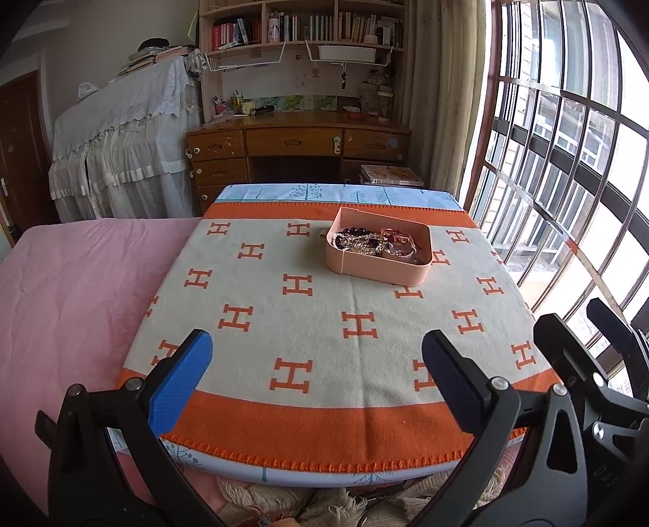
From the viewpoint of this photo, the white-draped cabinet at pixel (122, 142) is 103.1 cm away.
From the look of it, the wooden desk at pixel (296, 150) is 117.0 cm from the camera.
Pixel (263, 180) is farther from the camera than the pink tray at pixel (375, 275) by 98.0 cm.
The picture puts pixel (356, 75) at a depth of 130.2 cm.
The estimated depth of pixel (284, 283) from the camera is 38.8 cm.
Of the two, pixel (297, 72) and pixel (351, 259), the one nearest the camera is pixel (351, 259).
